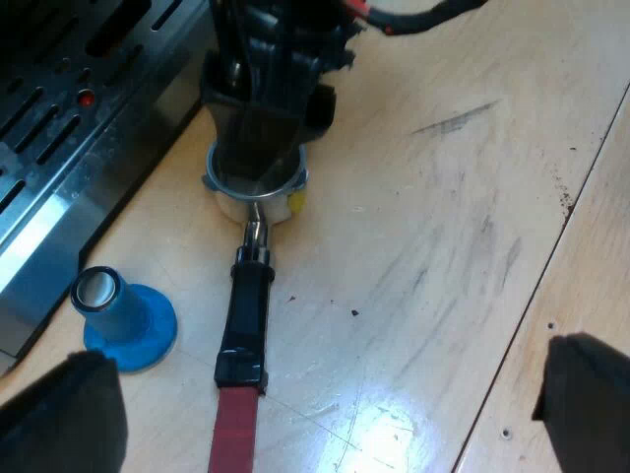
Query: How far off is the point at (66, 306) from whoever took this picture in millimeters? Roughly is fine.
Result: Roughly 355 mm.
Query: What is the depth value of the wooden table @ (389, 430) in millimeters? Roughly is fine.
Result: Roughly 331 mm.
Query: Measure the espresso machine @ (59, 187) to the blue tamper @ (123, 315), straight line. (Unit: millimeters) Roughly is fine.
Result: Roughly 84 mm.
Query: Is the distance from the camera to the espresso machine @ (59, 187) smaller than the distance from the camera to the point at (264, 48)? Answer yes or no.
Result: No.
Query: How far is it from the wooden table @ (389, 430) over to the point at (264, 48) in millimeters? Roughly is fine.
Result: Roughly 213 mm.
